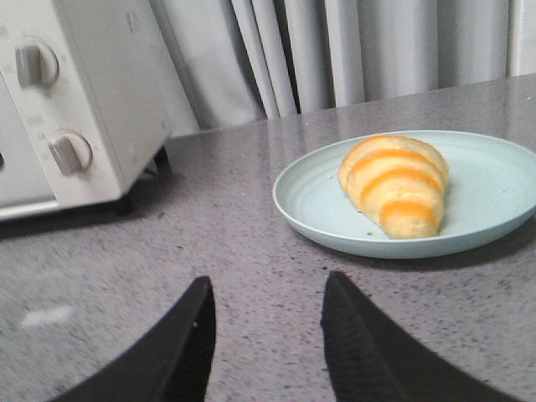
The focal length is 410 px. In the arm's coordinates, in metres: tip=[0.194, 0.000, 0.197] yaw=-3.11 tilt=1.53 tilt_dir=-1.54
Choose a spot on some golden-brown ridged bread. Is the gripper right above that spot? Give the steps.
Golden-brown ridged bread: pixel (394, 176)
Where the gripper would land: below the picture
Error right in the picture ≈ 0.082 m
Error up in the picture ≈ 0.174 m
Picture right, in the arm's axes = (cos(yaw), sin(yaw)) = (cos(-3.11), sin(-3.11)) = (-1.000, -0.032)
Picture up, in the arm's axes = (-sin(yaw), cos(yaw)) = (0.032, -1.000)
Move = error right × picture right + error up × picture up = 0.082 × (-1.000, -0.032) + 0.174 × (0.032, -1.000) = (-0.076, -0.177) m
Goal = tip + move = (0.194, 0.000) + (-0.076, -0.177) = (0.118, -0.177) m
Length of the move = √((-0.076)² + (-0.177)²) = 0.193 m
Lined up (within 0.02 m)? 0.193 ≥ 0.02, so no
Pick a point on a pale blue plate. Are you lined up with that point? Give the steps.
Pale blue plate: pixel (492, 188)
Where the gripper would land: below the picture
Error right in the picture ≈ 0.159 m
Error up in the picture ≈ 0.196 m
Picture right, in the arm's axes = (cos(yaw), sin(yaw)) = (cos(-3.11), sin(-3.11)) = (-1.000, -0.032)
Picture up, in the arm's axes = (-sin(yaw), cos(yaw)) = (0.032, -1.000)
Move = error right × picture right + error up × picture up = 0.159 × (-1.000, -0.032) + 0.196 × (0.032, -1.000) = (-0.153, -0.201) m
Goal = tip + move = (0.194, 0.000) + (-0.153, -0.201) = (0.041, -0.201) m
Length of the move = √((-0.153)² + (-0.201)²) = 0.253 m
Lined up (within 0.02 m)? 0.253 ≥ 0.02, so no
